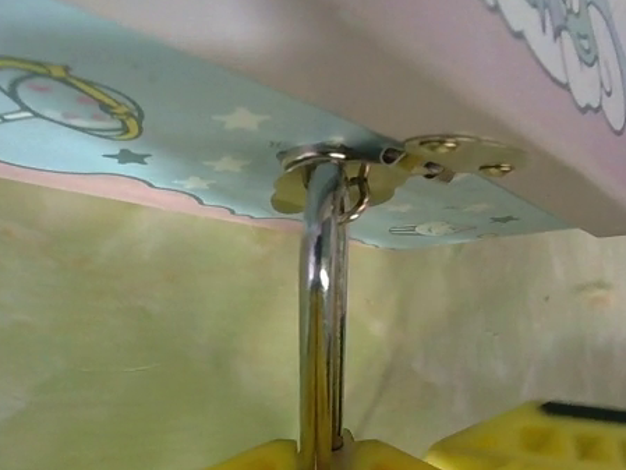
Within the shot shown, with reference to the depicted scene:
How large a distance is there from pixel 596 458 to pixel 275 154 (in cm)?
11.2

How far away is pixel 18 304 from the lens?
89 millimetres

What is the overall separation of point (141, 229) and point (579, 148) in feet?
0.256

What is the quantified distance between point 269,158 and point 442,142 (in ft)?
0.076

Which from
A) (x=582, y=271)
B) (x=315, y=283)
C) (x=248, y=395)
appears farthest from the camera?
(x=582, y=271)

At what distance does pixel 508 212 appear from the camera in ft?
0.369

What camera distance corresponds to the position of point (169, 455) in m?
0.105

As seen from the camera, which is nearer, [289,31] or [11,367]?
[289,31]

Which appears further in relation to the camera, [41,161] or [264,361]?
[264,361]

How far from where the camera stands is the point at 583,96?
7.9 cm

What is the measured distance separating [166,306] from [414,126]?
67 millimetres

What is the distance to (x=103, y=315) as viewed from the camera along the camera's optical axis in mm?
99

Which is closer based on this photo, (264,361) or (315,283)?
(315,283)

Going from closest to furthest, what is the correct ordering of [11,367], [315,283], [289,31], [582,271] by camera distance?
[289,31] → [315,283] → [11,367] → [582,271]

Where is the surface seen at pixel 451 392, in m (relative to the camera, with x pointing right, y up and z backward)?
(0.048, -0.055, -0.188)

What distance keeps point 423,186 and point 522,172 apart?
1.9 cm

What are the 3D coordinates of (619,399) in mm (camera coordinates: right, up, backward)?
(199, -107, -346)

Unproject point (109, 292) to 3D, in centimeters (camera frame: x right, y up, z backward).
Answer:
(-3.8, -1.1, -10.1)

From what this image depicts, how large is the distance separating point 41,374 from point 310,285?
0.054 metres

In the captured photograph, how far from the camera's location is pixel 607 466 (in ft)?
0.408

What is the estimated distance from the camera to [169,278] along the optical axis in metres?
0.111

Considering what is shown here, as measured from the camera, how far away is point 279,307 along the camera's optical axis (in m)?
0.132

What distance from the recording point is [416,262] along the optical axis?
0.590 ft
